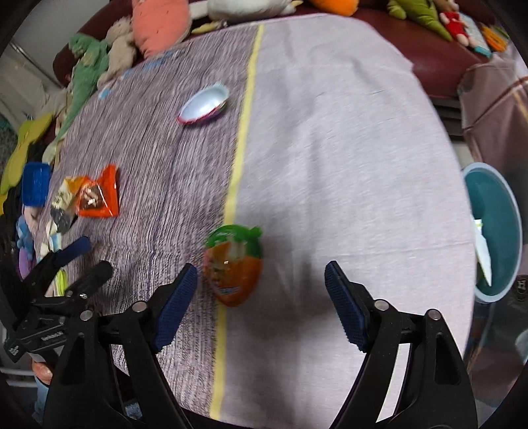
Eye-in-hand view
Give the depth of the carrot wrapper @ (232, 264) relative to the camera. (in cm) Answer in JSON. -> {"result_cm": 15.3}
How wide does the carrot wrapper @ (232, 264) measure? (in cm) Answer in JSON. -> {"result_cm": 4.8}
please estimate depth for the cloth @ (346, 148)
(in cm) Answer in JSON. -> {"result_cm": 18.1}
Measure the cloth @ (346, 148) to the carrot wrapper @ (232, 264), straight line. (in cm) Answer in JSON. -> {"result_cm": 15.1}
